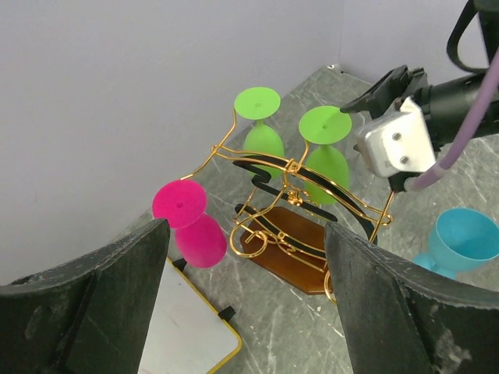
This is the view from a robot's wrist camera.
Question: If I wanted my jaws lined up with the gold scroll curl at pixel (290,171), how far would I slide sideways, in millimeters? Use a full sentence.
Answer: Compared with the fingertips, the gold scroll curl at pixel (290,171) sits off to the side by 50 millimeters right.

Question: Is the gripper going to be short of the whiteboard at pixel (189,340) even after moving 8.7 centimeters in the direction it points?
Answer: No

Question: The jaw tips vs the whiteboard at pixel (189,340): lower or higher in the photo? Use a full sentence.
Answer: In the photo, the jaw tips appear higher than the whiteboard at pixel (189,340).

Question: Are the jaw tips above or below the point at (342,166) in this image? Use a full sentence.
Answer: The jaw tips appear below the point at (342,166) in the image.

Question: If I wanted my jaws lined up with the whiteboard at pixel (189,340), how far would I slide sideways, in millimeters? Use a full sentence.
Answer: The sideways correction needed to align the end effector with the whiteboard at pixel (189,340) is 99 millimeters left.

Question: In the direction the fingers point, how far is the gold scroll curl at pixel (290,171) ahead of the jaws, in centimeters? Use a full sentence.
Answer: The forward distance from the fingertips along the approach axis to the gold scroll curl at pixel (290,171) is 18.8 centimeters.

